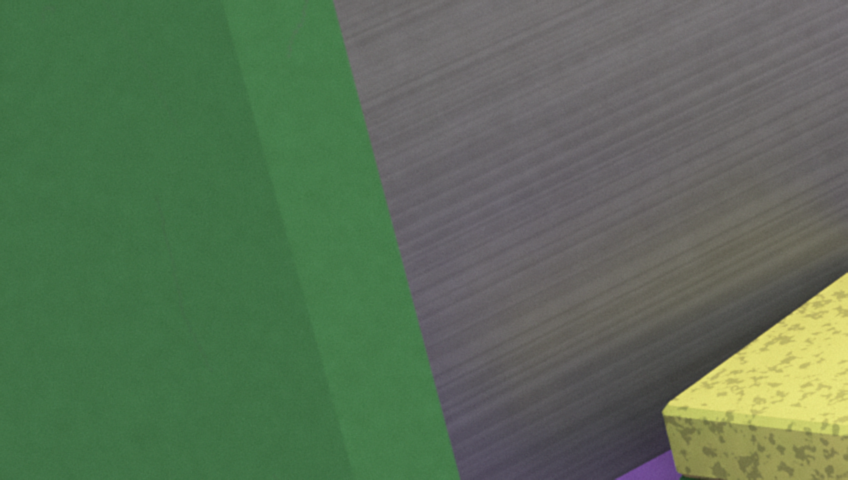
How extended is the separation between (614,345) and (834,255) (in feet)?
0.258

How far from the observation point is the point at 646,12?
890 mm

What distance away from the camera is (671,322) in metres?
0.911

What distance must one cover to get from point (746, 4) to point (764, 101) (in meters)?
0.028

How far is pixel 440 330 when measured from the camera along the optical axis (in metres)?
0.868

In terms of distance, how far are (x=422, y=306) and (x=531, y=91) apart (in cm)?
6.3

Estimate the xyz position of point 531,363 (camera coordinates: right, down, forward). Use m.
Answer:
(0.028, 0.033, 0.886)

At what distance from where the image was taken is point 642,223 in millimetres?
900

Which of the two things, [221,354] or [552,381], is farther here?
[552,381]

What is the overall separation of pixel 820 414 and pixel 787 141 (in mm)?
105

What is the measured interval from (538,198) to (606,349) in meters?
0.049

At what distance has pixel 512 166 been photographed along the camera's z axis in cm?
87.3

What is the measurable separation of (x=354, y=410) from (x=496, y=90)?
38.5cm

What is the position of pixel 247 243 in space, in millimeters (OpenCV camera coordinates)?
(-25, 1, 484)

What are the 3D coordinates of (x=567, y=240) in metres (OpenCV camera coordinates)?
(0.038, 0.000, 0.887)

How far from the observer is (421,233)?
860 mm

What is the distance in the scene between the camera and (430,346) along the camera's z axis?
86.7 cm

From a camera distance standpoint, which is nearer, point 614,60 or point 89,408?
point 89,408

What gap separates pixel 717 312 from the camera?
36.19 inches

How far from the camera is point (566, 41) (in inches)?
34.53
